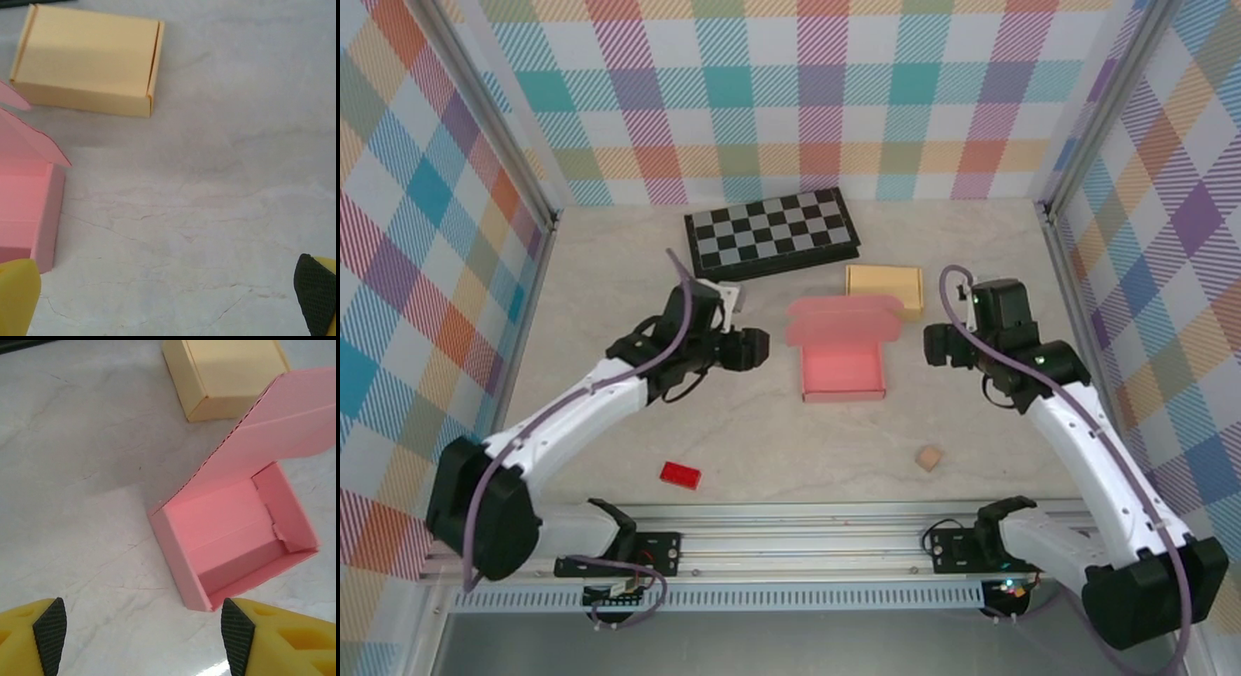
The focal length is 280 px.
Operator: lateral offset of the pink box @ [236, 543] from the gripper fingers?
Robot: Right 4.1 inches
Operator: Forward distance along the approach axis, fingertips to the pink box @ [236, 543]?
Robot: 7.3 inches
